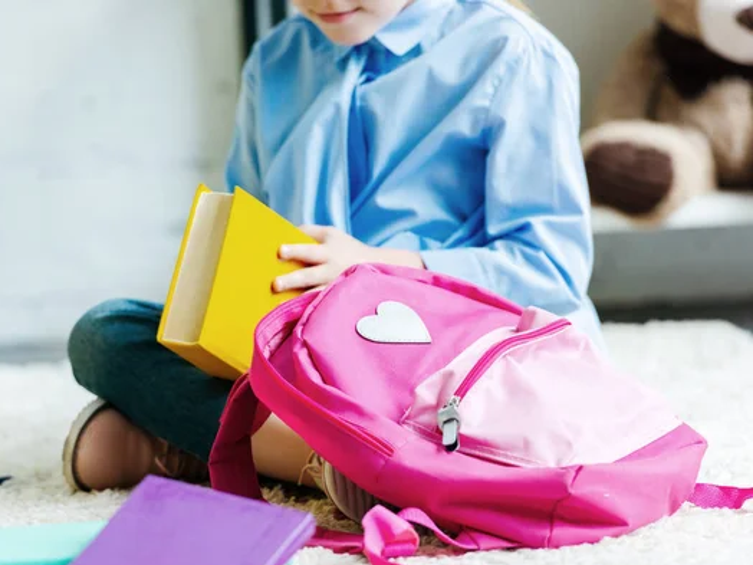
The backpack front pocket at pixel (538,403): how long?
0.24 meters.
The yellow book at pixel (226,281): how long?
0.18 meters.
Give me the width of the yellow book at pixel (226,281), please.
0.12 meters.
Please estimate how far the backpack front pocket at pixel (538,403) lies from the shirt sleeve at pixel (530,191).
0.37 meters.
For my lab report, what is the width of the brown shoe at pixel (119,453)?
0.08 meters.
How wide is the shirt sleeve at pixel (530,191), for grasping purposes?
0.11 meters.
